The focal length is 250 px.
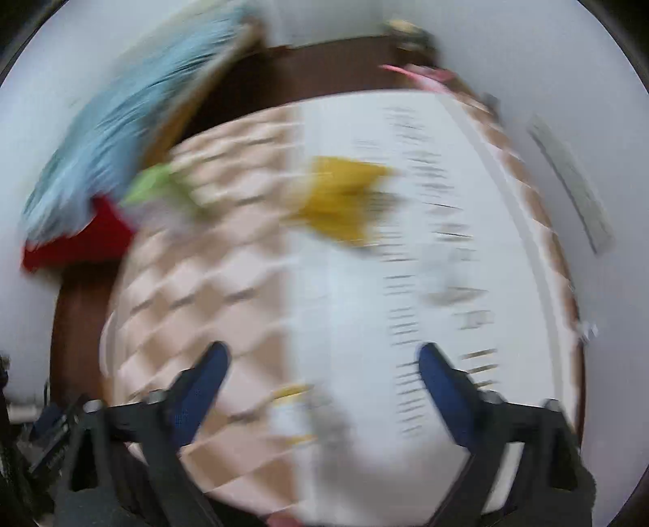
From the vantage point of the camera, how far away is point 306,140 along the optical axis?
1.010ft

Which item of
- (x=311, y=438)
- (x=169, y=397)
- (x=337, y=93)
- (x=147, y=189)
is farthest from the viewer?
(x=337, y=93)

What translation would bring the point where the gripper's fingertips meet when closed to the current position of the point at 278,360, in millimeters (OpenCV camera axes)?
(-40, 39, 80)

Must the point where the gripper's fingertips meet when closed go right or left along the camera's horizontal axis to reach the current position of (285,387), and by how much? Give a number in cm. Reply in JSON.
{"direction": "left", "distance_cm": 3.3}

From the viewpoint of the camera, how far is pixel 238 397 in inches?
8.01

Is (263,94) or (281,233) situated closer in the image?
(281,233)

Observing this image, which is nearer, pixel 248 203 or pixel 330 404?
pixel 330 404

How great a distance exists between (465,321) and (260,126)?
396 mm

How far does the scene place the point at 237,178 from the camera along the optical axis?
309 millimetres

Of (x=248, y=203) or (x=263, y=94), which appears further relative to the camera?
(x=263, y=94)

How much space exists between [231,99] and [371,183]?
68.28 inches

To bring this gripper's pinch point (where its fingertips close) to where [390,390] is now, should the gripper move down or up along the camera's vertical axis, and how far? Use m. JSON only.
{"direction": "down", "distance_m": 0.056}

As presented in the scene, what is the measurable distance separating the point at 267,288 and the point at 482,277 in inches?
8.00

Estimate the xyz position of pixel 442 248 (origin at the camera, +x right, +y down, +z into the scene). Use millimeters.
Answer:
(111, -25, 213)

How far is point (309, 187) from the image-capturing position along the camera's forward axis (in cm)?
21.7

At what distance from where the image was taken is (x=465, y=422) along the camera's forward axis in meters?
0.062

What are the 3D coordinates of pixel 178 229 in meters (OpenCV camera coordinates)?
(-0.175, -0.056, 0.265)

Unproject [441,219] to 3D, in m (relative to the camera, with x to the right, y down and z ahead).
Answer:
(0.117, -0.055, 0.223)

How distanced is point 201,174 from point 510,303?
0.432 m

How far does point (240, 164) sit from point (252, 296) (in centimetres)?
20.4

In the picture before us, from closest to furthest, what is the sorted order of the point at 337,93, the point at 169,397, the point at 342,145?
the point at 169,397, the point at 342,145, the point at 337,93

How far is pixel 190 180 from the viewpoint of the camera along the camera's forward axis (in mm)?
341

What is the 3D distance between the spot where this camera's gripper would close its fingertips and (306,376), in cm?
8.7

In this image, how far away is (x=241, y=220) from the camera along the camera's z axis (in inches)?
10.93

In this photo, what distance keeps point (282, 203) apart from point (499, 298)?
0.246m

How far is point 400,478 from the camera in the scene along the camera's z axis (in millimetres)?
148

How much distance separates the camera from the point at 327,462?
166 millimetres
